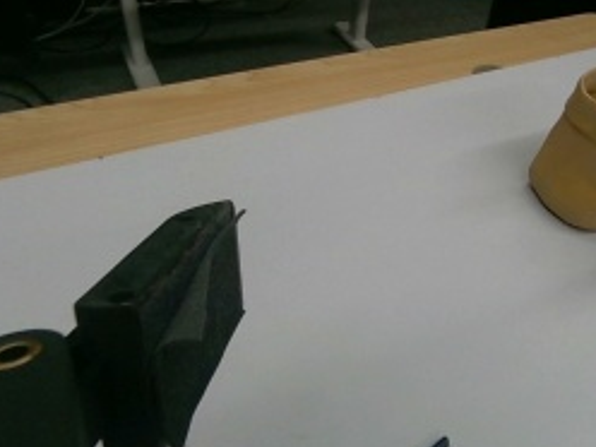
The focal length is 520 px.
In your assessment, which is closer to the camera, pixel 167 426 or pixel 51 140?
pixel 167 426

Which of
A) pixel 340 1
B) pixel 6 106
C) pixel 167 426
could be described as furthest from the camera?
pixel 340 1

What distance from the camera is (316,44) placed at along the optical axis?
1.86m

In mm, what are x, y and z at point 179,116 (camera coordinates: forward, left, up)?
(408, 88, 81)

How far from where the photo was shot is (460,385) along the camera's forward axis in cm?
23.7

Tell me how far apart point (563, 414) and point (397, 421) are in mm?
78

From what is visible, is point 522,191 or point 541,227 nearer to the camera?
point 541,227

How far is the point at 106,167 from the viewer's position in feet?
1.10

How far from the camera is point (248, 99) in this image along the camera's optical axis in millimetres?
427

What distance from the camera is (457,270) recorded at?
28.3cm

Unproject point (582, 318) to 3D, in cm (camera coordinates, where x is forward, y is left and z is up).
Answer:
(26.2, -15.2, -5.1)

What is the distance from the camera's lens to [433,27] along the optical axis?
1965 mm

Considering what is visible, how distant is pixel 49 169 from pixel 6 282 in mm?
84

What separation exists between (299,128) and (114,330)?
313 millimetres

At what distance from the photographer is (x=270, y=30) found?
1917 millimetres

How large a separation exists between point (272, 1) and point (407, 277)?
202.5cm

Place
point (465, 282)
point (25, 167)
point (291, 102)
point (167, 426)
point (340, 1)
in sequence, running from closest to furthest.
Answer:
point (167, 426) → point (465, 282) → point (25, 167) → point (291, 102) → point (340, 1)

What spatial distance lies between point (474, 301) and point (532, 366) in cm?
4.4

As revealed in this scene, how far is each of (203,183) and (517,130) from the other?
0.23 meters

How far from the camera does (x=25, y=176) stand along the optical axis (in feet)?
1.07

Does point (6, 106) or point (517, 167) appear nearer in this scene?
point (517, 167)

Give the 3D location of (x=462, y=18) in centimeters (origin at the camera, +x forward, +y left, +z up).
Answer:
(205.1, -67.5, 84.8)

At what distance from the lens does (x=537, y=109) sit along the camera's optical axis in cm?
39.8
